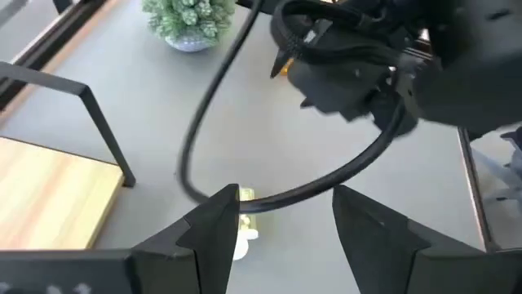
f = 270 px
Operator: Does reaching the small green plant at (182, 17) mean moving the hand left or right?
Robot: left
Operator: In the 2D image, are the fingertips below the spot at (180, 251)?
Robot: no
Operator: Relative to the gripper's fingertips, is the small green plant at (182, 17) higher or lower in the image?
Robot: higher
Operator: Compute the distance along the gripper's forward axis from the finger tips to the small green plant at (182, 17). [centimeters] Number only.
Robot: 31.7
